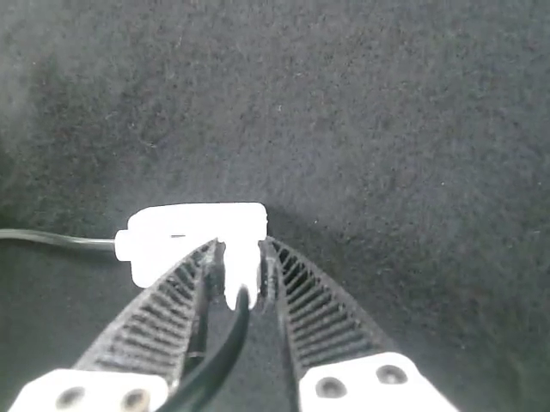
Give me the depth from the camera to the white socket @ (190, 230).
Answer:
136mm
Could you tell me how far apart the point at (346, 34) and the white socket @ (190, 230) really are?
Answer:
95mm
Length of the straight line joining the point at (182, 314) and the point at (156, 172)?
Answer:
78mm
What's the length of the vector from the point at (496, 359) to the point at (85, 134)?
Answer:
181mm
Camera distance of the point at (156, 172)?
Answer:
157mm
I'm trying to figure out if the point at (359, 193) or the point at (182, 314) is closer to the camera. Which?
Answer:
the point at (182, 314)
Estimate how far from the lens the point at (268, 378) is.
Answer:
153mm
